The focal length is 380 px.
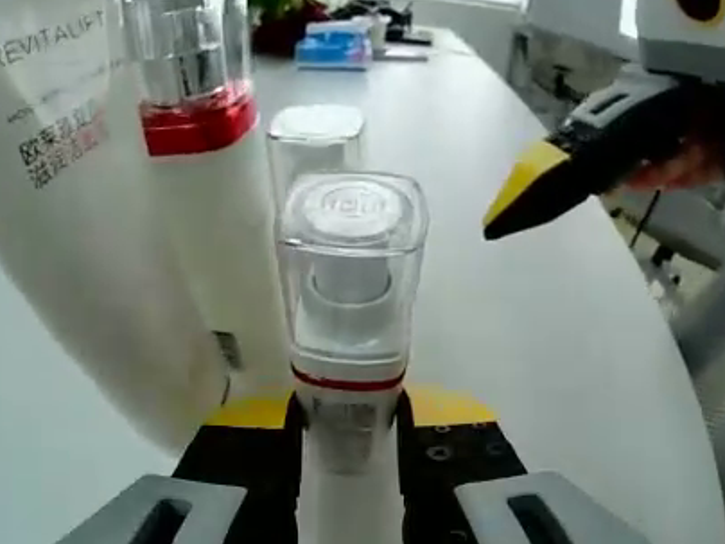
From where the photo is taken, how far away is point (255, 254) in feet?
0.397

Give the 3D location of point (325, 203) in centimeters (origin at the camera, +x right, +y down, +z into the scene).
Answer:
(-0.7, -1.3, 6.9)

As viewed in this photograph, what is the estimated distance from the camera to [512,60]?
176.5cm

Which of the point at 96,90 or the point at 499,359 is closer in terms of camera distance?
the point at 96,90

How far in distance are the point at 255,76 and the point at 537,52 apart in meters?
1.691

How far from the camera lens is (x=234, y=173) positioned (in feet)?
0.330

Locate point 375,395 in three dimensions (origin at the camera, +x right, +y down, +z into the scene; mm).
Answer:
(3, 30, 87)

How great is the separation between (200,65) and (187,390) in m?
0.096

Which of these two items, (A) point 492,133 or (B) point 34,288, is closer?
(B) point 34,288

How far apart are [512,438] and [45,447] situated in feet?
0.740

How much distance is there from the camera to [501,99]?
54.0 cm

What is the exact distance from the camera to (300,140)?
9.5cm

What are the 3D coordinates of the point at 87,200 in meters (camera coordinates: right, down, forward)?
(-0.052, -0.012, 0.057)

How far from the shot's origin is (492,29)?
168.8cm

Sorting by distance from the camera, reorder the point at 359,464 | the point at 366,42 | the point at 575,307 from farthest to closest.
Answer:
1. the point at 366,42
2. the point at 575,307
3. the point at 359,464

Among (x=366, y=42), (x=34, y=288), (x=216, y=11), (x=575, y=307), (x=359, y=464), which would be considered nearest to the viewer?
(x=34, y=288)

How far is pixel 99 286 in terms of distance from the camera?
0.209 ft

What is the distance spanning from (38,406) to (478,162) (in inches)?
16.00

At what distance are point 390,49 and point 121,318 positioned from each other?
0.969m

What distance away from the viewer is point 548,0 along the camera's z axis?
59.02 inches

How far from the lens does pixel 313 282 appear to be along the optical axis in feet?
0.225

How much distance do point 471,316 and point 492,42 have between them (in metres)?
2.100

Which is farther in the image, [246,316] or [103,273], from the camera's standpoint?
[246,316]
